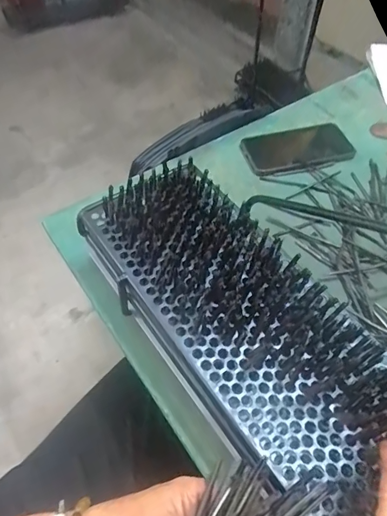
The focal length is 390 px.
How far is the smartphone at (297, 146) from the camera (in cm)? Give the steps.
Opposite edges: (246, 162), (350, 143)
Real size across the line of sight ≈ 16.0 cm
Size in the image = √((350 - 246)² + (162 - 143)²) = 106 px
Depth = focal length · real size / size in the image = 390 · 16.0 / 106 = 58.9 cm
